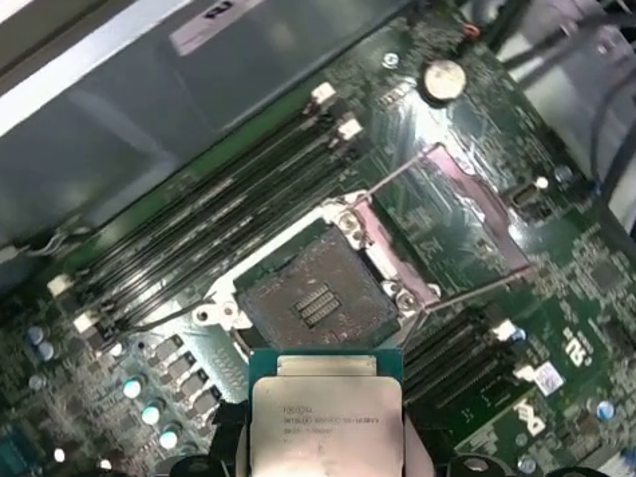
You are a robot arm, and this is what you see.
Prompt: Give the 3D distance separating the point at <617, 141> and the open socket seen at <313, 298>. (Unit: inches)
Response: Close to 7.0 inches.

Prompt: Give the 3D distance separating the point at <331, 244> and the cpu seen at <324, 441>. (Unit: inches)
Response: Close to 4.7 inches.

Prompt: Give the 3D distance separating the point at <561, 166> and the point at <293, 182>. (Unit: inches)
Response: Close to 5.2 inches.

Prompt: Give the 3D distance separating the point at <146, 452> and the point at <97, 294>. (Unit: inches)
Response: Close to 3.1 inches.

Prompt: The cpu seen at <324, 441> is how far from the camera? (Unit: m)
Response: Around 0.148 metres.

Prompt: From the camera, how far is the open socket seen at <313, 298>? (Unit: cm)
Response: The depth is 25.4 centimetres.

